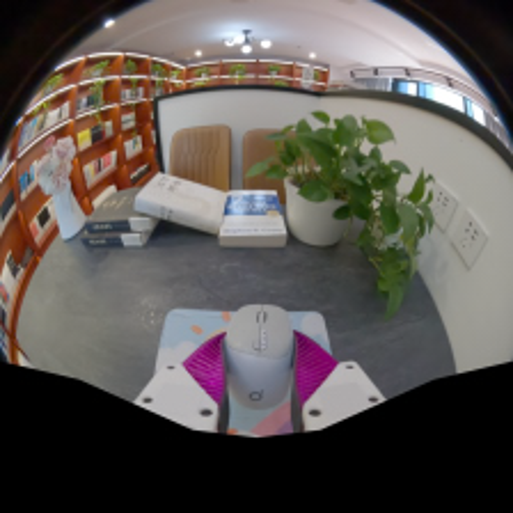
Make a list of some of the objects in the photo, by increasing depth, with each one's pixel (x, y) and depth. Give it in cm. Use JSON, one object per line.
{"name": "green potted plant", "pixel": [335, 175], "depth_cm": 26.6}
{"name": "colorful mouse pad", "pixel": [184, 330], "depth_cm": 27.7}
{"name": "white flower vase", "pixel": [314, 223], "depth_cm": 38.5}
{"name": "dark gray book", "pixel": [117, 214], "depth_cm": 40.5}
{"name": "white book", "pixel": [170, 198], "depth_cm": 41.4}
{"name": "white book", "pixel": [253, 218], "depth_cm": 44.9}
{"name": "brown wooden chair", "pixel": [257, 145], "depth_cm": 86.6}
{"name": "brown wooden chair", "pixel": [200, 154], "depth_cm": 112.6}

